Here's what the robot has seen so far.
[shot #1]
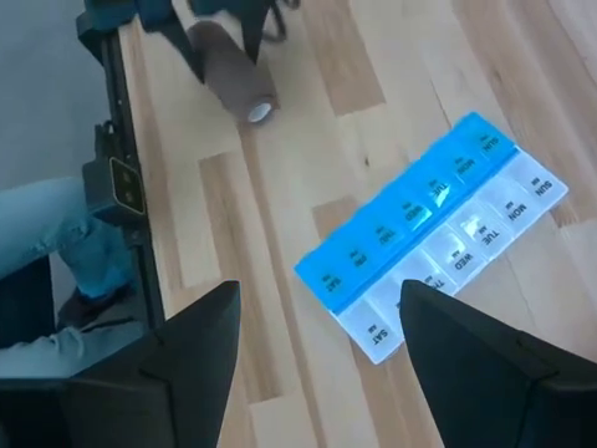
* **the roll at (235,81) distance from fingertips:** 0.288 m
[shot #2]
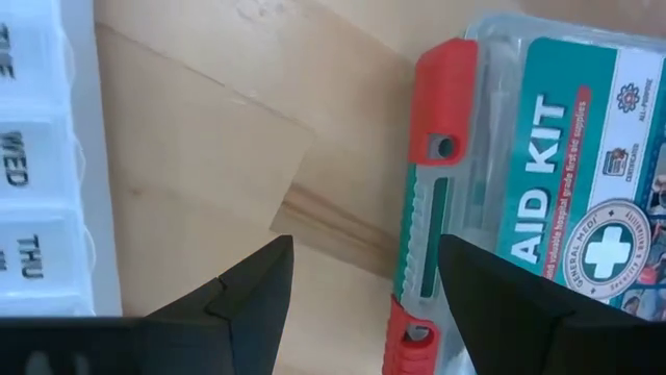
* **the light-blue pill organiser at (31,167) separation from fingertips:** 0.097 m
